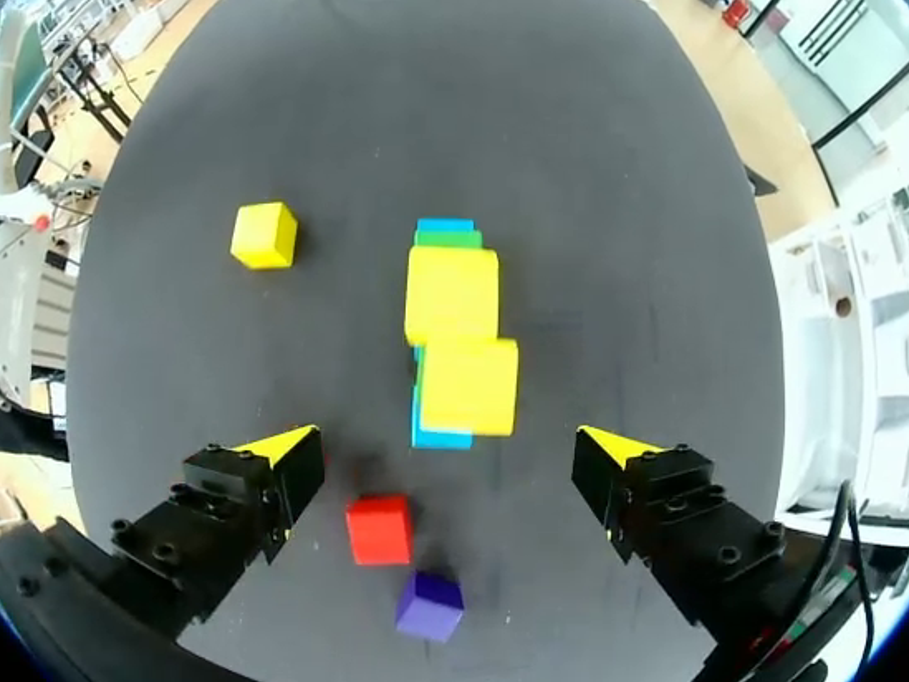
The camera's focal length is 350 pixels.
the red cube at (378,520) depth estimate: 146 millimeters.
depth of the purple cube at (429,609): 135 millimeters.
the yellow cube at (467,374) range from camera: 109 millimeters.
width of the yellow cube at (467,374) in scene: 30 millimeters.
